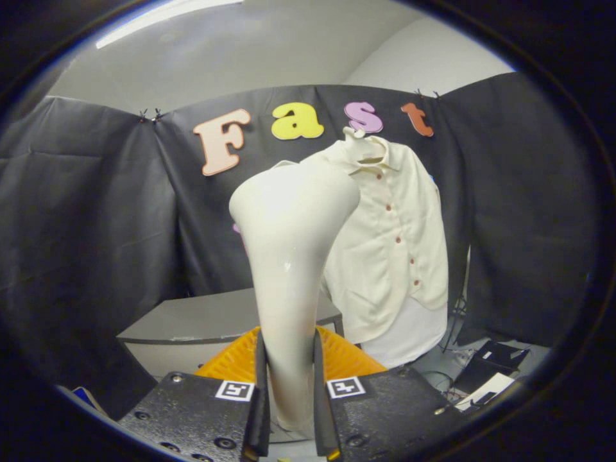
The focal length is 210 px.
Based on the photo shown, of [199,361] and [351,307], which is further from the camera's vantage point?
[351,307]

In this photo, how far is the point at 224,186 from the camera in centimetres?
76.8

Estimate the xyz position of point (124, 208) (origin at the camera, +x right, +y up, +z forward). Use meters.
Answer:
(-0.618, 0.100, 0.510)

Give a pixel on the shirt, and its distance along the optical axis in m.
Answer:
(395, 244), 0.509 m

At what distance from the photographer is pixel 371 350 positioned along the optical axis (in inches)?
17.90

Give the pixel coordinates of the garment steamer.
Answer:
[289,256]

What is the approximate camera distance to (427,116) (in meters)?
0.957

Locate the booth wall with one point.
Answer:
[87,212]

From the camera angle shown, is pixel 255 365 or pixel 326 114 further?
pixel 326 114

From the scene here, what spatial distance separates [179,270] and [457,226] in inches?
54.69

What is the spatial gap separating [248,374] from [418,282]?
554mm

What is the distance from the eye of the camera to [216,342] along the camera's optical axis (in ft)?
1.008

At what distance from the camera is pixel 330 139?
0.838 m

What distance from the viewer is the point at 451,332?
1.144 metres

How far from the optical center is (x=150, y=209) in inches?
23.49

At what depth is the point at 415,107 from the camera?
94.1 cm

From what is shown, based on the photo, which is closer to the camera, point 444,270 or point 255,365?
point 255,365

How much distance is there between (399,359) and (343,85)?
138.7 centimetres

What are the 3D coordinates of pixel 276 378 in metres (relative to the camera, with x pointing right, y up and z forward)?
(-0.018, -0.110, 0.103)

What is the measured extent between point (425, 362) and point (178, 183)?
1916mm
